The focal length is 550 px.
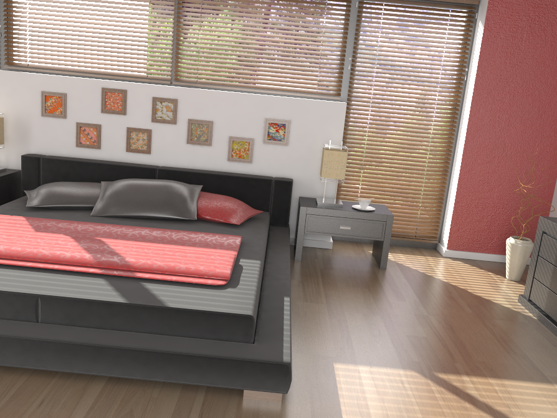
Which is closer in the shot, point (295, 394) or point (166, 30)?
point (295, 394)

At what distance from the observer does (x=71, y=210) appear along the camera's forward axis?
3792 millimetres

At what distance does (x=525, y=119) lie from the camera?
14.7ft

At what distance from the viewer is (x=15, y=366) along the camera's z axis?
7.30 feet

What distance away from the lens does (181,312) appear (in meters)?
2.33

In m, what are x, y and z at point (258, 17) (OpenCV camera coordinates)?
(-0.17, -1.56, 4.52)

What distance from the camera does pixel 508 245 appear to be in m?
4.20

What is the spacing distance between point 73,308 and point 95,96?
2.54m

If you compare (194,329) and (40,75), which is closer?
(194,329)

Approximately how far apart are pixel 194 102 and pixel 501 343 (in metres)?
2.82

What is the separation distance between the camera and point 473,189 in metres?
4.62

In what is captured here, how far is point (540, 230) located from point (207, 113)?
257cm

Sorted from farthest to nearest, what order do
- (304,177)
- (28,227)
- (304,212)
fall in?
(304,177) > (304,212) > (28,227)

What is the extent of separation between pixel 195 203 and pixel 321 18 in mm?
1880

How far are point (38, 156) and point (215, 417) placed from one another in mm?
3052

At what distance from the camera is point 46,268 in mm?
2597

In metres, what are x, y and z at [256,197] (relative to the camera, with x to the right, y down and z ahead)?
(-0.18, -0.09, 4.37)

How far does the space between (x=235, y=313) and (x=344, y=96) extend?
2.83 m

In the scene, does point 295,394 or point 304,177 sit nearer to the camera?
point 295,394

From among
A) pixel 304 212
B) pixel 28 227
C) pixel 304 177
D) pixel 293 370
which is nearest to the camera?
pixel 293 370

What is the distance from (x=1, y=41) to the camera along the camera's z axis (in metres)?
4.63

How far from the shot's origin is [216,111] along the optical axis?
4417 mm

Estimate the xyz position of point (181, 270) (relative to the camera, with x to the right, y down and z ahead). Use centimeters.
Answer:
(-47, 30, 267)
